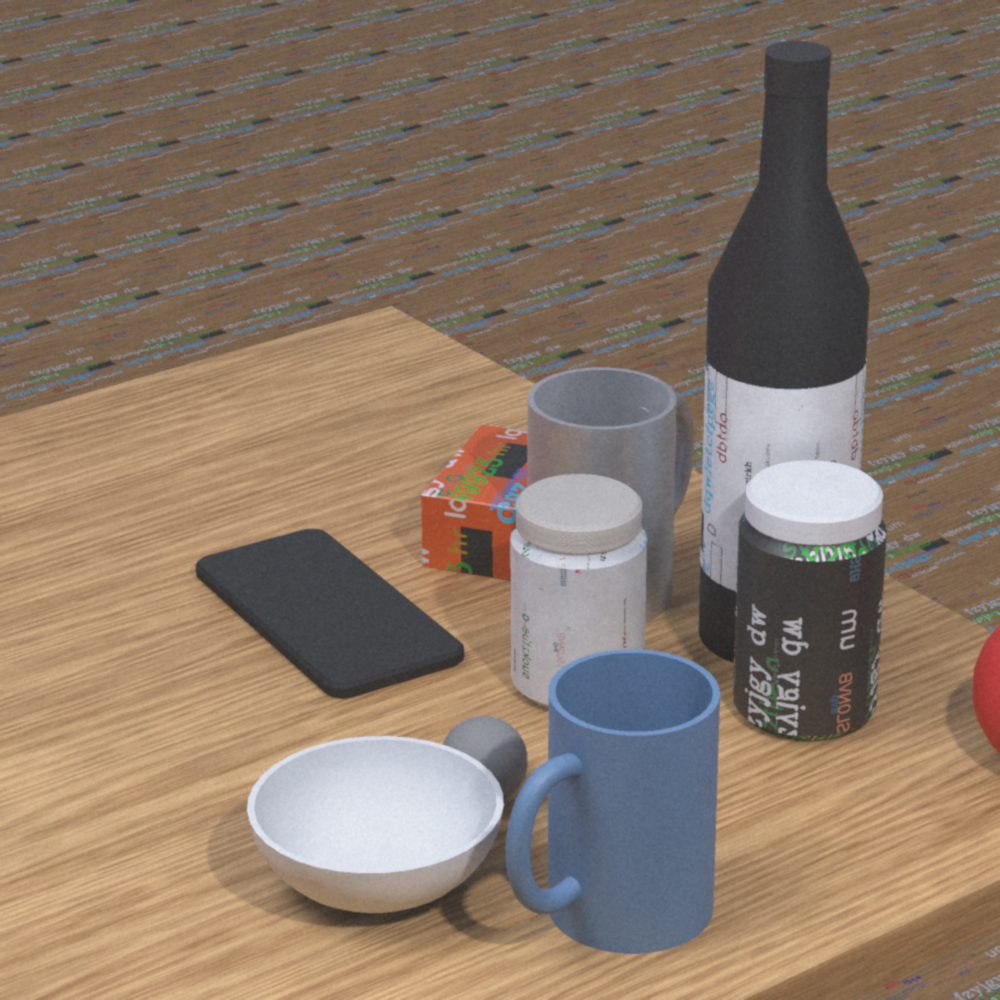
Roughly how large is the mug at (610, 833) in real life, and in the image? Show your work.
Physical size ≈ 12.5 cm
Edges: (607, 951), (616, 650)
Apparent size = √((616 − 607)² + (951 − 650)²) = 301 px
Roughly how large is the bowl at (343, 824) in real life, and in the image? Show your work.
Physical size ≈ 10.5 cm
Edges: (250, 824), (499, 824)
Apparent size = 499 − 250 = 249 px
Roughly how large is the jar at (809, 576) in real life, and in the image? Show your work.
Physical size ≈ 12.9 cm
Edges: (800, 739), (816, 461)
Apparent size = √((816 − 800)² + (739 − 461)²) = 278 px
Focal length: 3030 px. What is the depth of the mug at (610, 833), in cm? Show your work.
Distance from the camera = focal length × physical size / apparent size = 3030 × 12.5 / 301 = 125.8 cm
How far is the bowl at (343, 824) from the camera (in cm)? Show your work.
Distance from the camera = focal length × physical size / apparent size = 3030 × 10.5 / 249 = 127.8 cm
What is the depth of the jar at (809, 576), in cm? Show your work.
Distance from the camera = focal length × physical size / apparent size = 3030 × 12.9 / 278 = 140.6 cm
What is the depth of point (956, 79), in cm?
471.7
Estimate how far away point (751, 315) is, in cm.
139.4
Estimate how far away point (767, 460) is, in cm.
142.2
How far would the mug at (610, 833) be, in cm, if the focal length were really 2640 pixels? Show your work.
Distance from the camera = focal length × physical size / apparent size = 2640 × 12.5 / 301 = 109.6 cm
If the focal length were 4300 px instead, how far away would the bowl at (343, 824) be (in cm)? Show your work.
Distance from the camera = focal length × physical size / apparent size = 4300 × 10.5 / 249 = 181.3 cm
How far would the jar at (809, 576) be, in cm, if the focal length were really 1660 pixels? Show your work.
Distance from the camera = focal length × physical size / apparent size = 1660 × 12.9 / 278 = 77.0 cm
